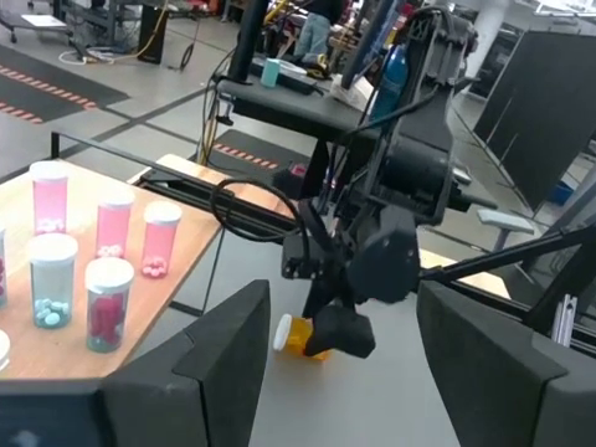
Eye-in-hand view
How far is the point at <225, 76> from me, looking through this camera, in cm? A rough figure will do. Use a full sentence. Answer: The distance from the camera to the point at <225, 76> is 95 centimeters.
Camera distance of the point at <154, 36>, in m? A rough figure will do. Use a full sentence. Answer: Relative to the camera, the point at <154, 36> sits at a depth of 4.17 meters.
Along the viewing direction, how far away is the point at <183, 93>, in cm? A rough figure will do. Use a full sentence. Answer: Along the camera's viewing axis, the point at <183, 93> is 365 centimeters out.
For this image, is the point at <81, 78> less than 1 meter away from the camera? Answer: No.
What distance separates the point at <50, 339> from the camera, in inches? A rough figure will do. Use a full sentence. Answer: From the lens, the point at <50, 339> is about 10 inches away.
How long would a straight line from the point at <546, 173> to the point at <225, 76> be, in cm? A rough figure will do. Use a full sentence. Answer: A straight line from the point at <546, 173> to the point at <225, 76> would be 366 centimeters long.
